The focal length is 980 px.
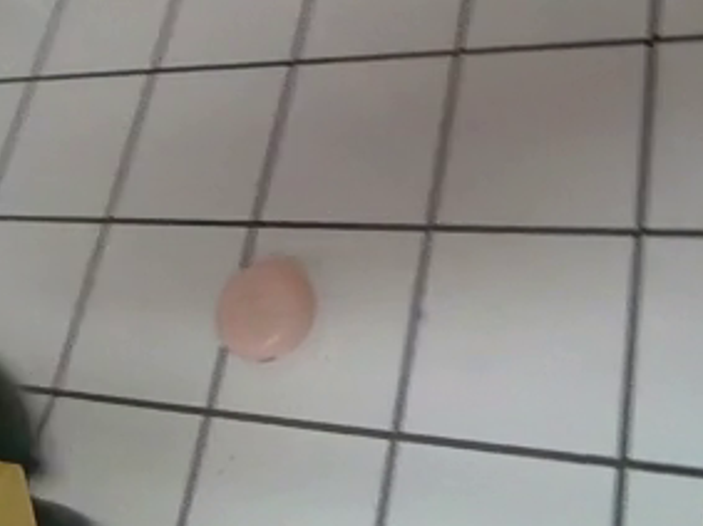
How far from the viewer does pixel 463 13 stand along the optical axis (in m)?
0.518

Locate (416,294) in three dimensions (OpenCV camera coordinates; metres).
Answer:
(0.030, 0.014, 0.470)

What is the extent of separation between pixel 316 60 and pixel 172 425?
0.212 meters

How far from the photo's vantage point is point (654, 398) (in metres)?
0.409

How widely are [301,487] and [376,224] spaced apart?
130 millimetres

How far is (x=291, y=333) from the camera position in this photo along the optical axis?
0.480 m

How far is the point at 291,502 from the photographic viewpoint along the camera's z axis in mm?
459

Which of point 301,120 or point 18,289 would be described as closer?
point 301,120

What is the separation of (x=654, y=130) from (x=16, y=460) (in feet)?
1.264

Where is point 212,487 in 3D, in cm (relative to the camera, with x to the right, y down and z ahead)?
(-6.6, 10.5, 47.8)

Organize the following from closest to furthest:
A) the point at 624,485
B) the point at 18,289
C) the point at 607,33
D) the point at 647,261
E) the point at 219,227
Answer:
the point at 624,485 → the point at 647,261 → the point at 607,33 → the point at 219,227 → the point at 18,289

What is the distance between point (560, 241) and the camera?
1.474ft

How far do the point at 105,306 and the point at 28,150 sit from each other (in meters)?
0.139

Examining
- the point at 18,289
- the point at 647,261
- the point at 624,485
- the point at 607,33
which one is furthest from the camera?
the point at 18,289

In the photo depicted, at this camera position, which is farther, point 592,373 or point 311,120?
point 311,120

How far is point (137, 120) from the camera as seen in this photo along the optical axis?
23.16 inches

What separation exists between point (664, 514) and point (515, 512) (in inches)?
2.33

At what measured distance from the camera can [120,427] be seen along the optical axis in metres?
0.512

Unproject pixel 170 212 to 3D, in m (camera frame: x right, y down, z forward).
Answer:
(-0.102, -0.029, 0.551)

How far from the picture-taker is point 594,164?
0.456 metres

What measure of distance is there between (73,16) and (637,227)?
410mm

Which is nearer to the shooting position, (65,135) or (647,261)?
(647,261)

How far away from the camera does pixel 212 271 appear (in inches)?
20.62
